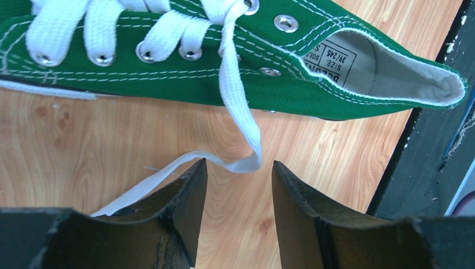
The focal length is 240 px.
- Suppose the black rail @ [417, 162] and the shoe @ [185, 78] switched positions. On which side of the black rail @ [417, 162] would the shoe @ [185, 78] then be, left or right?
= right
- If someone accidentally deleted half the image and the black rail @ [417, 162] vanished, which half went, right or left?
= right
